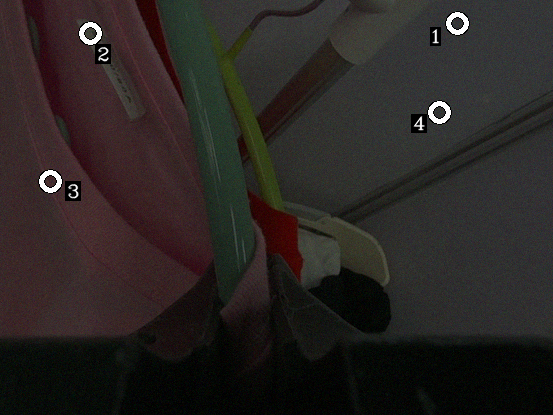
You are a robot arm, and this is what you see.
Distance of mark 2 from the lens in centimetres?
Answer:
14 centimetres
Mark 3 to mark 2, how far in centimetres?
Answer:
6 centimetres
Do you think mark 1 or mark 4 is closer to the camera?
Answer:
Mark 1
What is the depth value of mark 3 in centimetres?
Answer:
15 centimetres
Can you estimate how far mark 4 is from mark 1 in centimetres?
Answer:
14 centimetres
